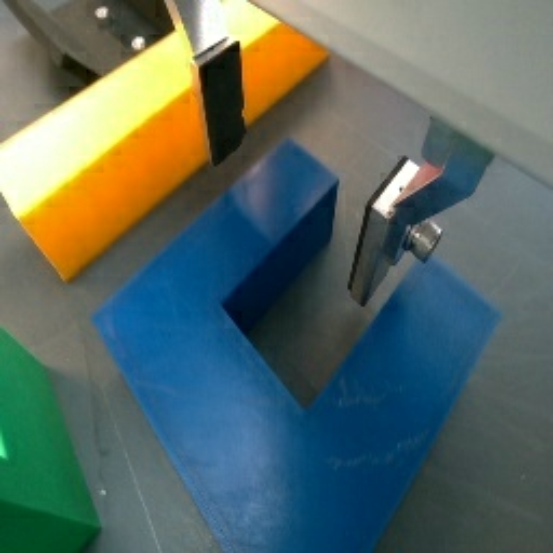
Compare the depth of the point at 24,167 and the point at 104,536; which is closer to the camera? The point at 104,536 is in front.
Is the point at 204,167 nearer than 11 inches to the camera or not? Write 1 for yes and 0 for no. 1
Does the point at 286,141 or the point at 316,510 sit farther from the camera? The point at 286,141, it's more distant.
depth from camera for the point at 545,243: Roughly 6 inches from the viewpoint.
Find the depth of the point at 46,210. Roughly 5 inches from the viewpoint.
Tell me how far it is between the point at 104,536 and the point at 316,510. Looks like 3 inches.
